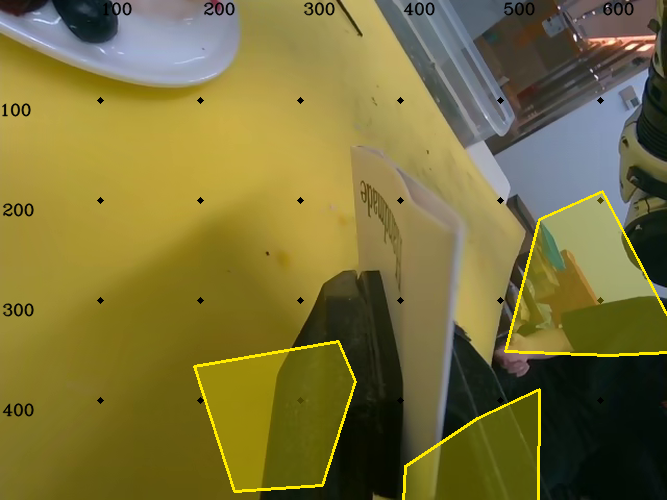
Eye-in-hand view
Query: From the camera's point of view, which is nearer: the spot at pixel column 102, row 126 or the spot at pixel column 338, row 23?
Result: Of the spot at pixel column 102, row 126 and the spot at pixel column 338, row 23, nearest the camera position is the spot at pixel column 102, row 126.
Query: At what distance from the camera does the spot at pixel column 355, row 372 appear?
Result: From where the picture was taken, the spot at pixel column 355, row 372 is about 6.1 cm away.
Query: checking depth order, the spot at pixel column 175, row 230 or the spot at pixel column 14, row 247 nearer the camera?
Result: Checking the spot at pixel column 175, row 230 against the spot at pixel column 14, row 247, the one with less depth is the spot at pixel column 14, row 247.
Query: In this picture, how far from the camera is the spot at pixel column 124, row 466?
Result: The z-distance from the camera to the spot at pixel column 124, row 466 is 7.3 cm.
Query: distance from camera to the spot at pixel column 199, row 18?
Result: Measured from the camera, the spot at pixel column 199, row 18 is 13.2 cm away.
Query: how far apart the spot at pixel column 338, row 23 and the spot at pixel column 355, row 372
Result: The 3D distance between the spot at pixel column 338, row 23 and the spot at pixel column 355, row 372 comes to 26.4 cm.
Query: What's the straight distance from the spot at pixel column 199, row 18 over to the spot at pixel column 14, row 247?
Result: The spot at pixel column 199, row 18 and the spot at pixel column 14, row 247 are 9.5 cm apart.
